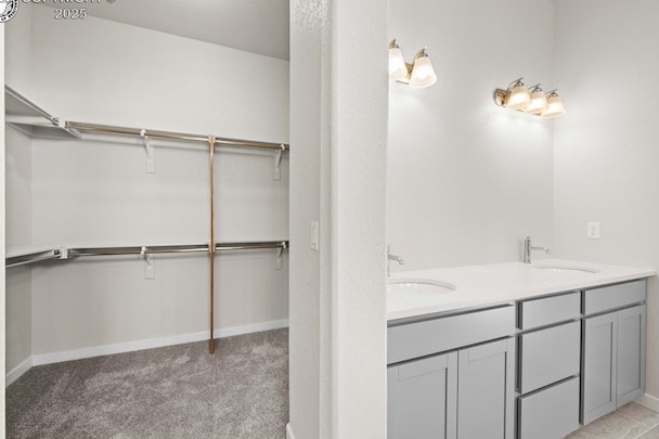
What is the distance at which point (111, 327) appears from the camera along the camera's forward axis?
2.49 metres

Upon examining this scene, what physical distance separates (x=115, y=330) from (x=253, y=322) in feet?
3.68

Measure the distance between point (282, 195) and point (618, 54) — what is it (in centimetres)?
275

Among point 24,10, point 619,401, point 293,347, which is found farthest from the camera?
point 24,10

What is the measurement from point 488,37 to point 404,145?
1056 mm

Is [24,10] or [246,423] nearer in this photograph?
[246,423]

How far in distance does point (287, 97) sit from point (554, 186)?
2.48 m

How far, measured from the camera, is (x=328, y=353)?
1.00 metres

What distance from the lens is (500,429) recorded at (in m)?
1.34

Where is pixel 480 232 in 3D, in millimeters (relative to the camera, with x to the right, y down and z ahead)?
(1011, 87, 2077)

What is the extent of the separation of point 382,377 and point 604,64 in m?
2.59

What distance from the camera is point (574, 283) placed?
1.55 metres

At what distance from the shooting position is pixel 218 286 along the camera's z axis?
2868mm

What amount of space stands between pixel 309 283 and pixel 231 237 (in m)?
1.91

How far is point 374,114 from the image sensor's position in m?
1.00

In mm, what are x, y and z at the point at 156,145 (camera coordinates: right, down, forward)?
(-1457, -621, 2590)

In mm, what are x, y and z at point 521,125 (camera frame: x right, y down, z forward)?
(1383, -677, 2224)

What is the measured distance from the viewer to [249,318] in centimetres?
300

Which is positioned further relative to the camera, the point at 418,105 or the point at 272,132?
the point at 272,132

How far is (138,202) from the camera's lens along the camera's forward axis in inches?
101

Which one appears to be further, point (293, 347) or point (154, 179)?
point (154, 179)

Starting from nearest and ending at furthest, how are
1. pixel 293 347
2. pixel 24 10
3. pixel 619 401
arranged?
pixel 293 347 < pixel 619 401 < pixel 24 10

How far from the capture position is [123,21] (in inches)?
97.1
